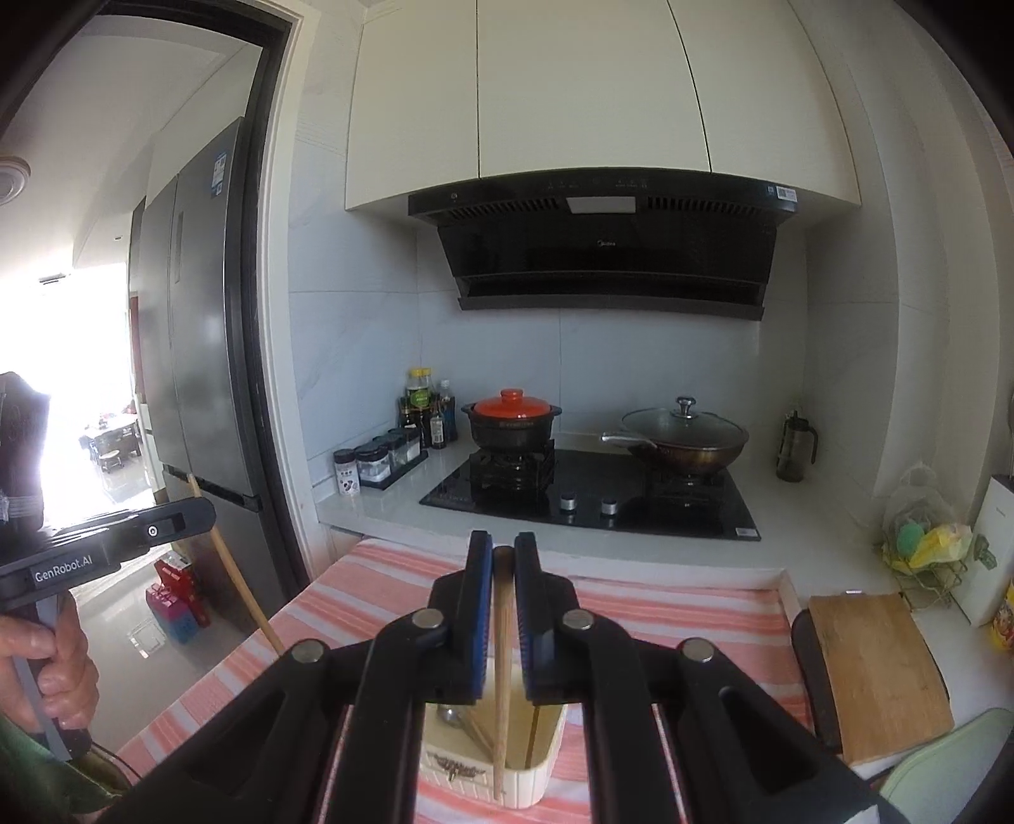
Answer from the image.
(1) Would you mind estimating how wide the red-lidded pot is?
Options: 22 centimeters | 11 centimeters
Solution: 22 centimeters
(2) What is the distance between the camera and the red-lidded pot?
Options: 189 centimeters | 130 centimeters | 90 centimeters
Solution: 90 centimeters
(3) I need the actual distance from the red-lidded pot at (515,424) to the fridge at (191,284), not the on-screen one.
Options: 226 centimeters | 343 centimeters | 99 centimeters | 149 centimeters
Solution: 99 centimeters
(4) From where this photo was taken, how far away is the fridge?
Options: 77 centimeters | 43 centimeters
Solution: 77 centimeters
